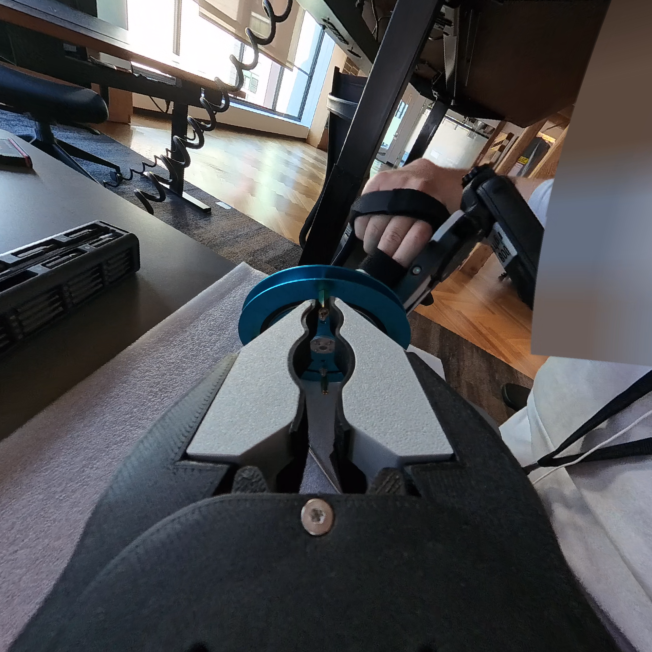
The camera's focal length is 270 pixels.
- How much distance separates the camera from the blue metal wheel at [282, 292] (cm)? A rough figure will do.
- Approximately 16 cm
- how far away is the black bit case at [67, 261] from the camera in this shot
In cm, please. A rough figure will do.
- Approximately 20 cm
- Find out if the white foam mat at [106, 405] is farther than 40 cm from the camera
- Nope
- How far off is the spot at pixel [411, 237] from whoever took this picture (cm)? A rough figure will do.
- Approximately 21 cm
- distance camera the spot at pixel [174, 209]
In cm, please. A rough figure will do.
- Approximately 183 cm
